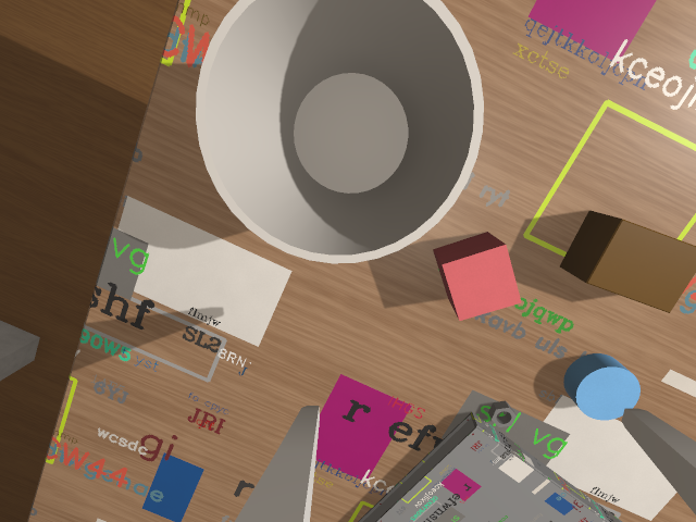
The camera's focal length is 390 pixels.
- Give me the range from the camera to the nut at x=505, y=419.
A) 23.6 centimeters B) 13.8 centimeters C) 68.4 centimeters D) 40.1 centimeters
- A)
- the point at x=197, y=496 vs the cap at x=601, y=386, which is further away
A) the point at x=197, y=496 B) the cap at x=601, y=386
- A)
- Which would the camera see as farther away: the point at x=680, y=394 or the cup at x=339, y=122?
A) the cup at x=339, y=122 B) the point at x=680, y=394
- B)
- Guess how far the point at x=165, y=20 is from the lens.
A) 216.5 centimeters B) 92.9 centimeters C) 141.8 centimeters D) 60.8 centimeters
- B)
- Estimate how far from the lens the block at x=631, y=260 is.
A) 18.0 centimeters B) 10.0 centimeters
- A)
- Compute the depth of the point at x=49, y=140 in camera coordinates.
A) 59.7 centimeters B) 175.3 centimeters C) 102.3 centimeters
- C)
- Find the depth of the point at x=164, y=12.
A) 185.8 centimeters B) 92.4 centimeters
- B)
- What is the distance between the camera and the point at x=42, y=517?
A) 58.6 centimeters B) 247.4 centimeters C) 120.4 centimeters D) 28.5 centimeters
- D)
